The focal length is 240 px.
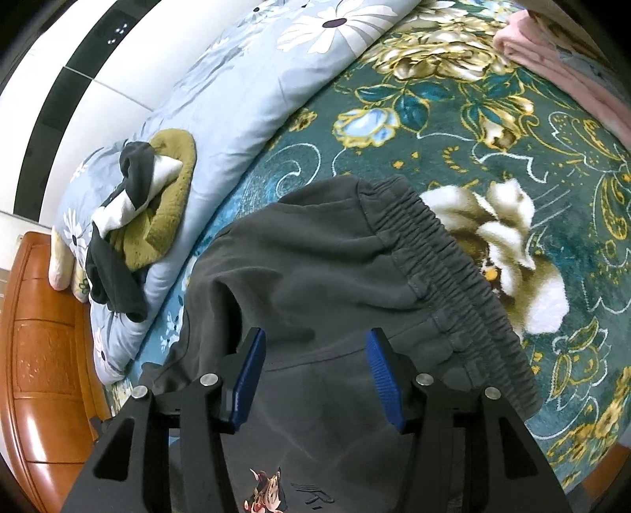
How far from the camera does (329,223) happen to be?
195 millimetres

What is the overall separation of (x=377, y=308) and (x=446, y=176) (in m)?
0.131

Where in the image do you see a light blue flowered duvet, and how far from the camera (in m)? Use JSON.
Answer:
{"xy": [252, 103], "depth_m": 0.284}

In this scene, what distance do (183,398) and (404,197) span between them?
7.32 inches

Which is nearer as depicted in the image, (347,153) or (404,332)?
(404,332)

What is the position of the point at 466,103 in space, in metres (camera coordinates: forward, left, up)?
(0.173, -0.160, 0.177)

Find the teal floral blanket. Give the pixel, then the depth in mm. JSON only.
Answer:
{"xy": [454, 130], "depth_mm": 179}

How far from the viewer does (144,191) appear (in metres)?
0.303

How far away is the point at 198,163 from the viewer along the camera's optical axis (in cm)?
33.7

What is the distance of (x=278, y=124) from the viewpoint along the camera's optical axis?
0.293 m

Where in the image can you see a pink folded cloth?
(552, 59)

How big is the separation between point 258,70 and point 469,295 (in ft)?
1.496

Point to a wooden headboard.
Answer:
(36, 355)

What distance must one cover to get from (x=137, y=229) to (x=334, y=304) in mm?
362

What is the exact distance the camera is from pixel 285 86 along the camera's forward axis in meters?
0.265

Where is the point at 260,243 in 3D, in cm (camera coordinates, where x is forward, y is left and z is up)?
(20.5, 4.7, 2.4)

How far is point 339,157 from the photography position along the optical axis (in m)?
0.244

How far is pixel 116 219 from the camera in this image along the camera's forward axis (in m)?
0.291

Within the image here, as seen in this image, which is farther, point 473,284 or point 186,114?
point 186,114

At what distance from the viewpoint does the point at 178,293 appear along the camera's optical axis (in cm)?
36.8

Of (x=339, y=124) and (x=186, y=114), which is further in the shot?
(x=186, y=114)
